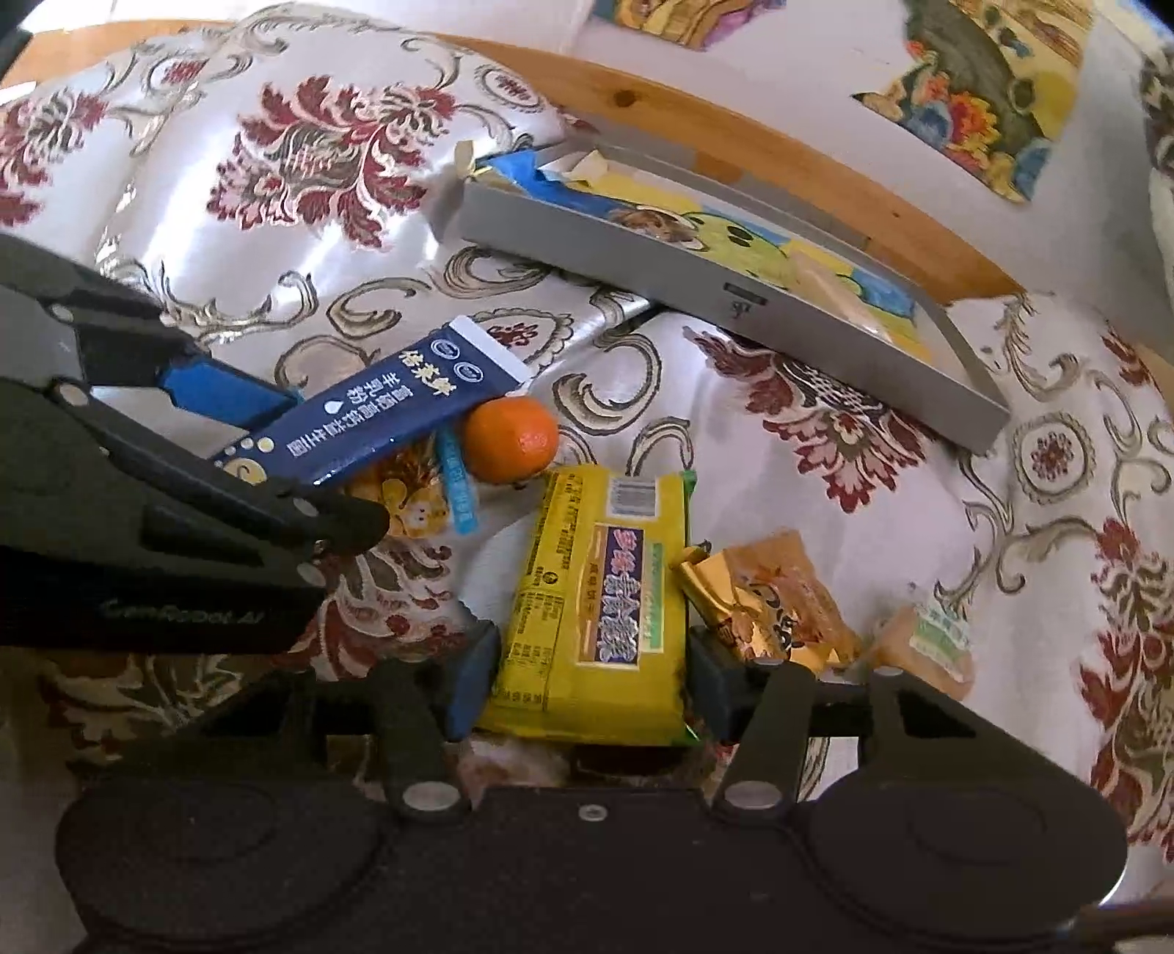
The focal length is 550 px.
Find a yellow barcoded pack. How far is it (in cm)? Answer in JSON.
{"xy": [593, 657], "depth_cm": 12.9}
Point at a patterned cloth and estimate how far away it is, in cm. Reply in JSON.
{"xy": [263, 170], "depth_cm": 23.5}
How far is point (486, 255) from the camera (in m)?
0.300
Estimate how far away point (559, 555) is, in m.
0.153
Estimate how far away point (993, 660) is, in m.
0.204
